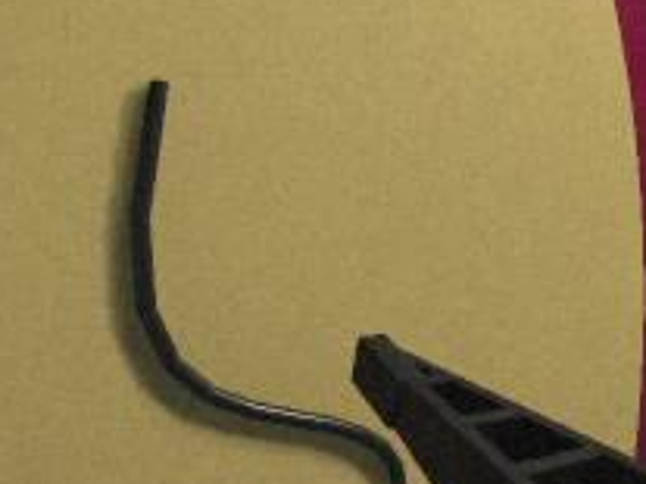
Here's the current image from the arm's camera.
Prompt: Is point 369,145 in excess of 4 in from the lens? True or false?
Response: True.

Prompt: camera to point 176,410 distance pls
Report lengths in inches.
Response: Around 7.8 in.

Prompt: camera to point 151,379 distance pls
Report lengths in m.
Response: Roughly 0.193 m.

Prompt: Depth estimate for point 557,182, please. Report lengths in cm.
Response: 29.9 cm from the camera.

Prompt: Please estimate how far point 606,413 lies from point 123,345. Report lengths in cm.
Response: approx 25.9 cm

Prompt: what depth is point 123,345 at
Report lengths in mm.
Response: It's about 188 mm away.

